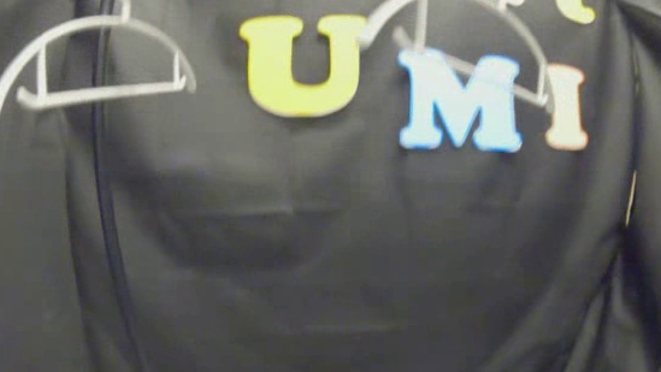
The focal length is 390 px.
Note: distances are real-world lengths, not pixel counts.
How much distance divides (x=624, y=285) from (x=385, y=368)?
0.904 m

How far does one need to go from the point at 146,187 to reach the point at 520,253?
1051 mm

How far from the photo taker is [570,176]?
103.9 centimetres

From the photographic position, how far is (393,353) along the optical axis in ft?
3.147

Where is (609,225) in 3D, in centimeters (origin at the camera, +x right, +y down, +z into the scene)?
(93.6, 10.8, 103.9)

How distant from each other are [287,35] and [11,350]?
3.606ft

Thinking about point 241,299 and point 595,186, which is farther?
point 595,186

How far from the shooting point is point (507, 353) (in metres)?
1.072

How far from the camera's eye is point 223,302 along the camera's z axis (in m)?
0.891

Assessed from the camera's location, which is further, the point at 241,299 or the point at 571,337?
the point at 571,337

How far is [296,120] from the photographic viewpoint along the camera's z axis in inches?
37.10

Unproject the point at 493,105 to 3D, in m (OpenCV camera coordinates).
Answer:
(0.447, -0.269, 0.989)

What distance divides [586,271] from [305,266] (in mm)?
960

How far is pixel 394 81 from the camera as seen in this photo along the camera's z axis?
97.7 centimetres

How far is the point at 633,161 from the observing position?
3.390ft

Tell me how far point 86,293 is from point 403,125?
1020 mm

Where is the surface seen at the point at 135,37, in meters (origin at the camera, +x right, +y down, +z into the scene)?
(-0.529, -0.490, 0.901)

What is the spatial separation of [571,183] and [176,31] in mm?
1259

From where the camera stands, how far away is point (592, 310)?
109.2cm

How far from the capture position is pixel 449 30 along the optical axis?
3.291ft

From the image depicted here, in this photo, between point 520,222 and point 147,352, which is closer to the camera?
point 147,352
